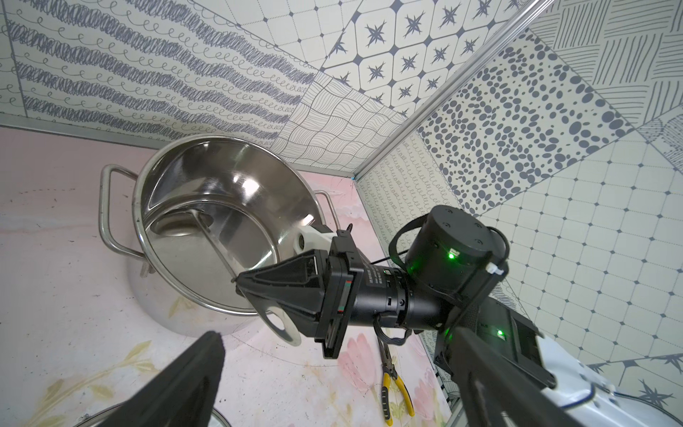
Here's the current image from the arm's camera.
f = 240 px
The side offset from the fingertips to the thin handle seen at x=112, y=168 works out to 23.9 cm to the left.
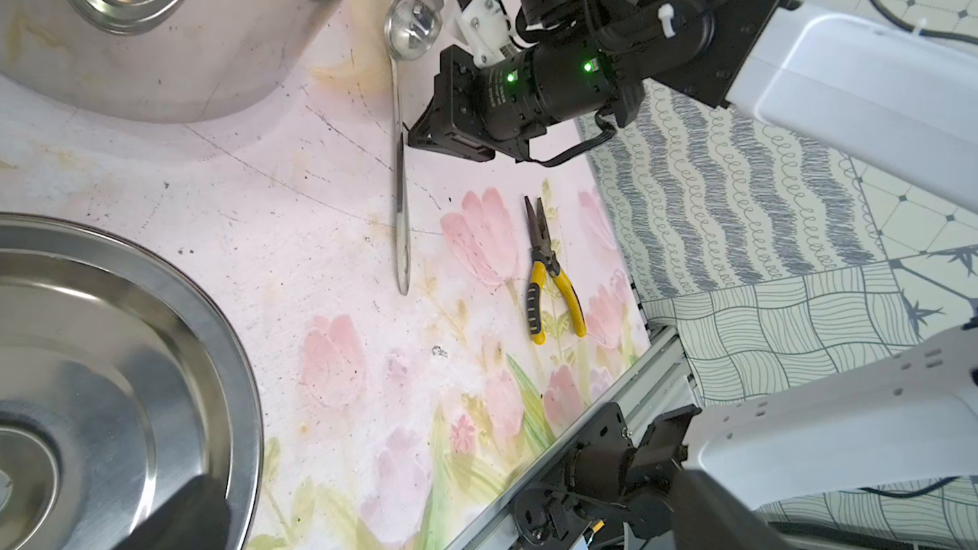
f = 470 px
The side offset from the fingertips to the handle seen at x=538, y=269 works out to 10.0 cm to the right.
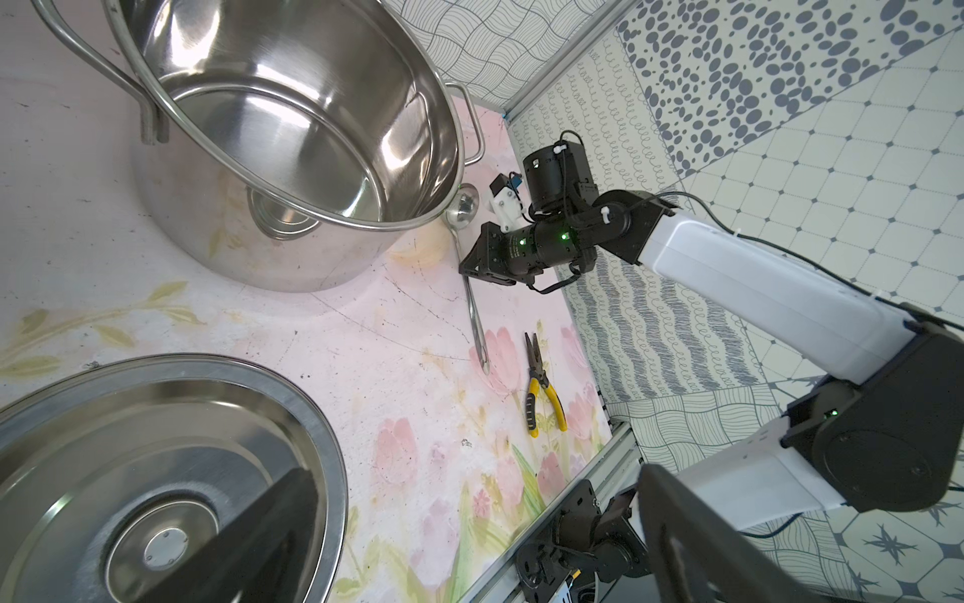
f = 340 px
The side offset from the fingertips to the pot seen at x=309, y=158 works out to 20.8 cm to the left.
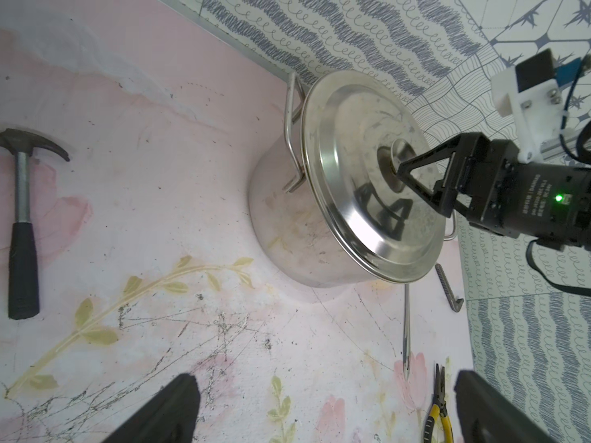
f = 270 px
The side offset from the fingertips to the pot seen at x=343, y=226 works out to 1.8 cm to the right.
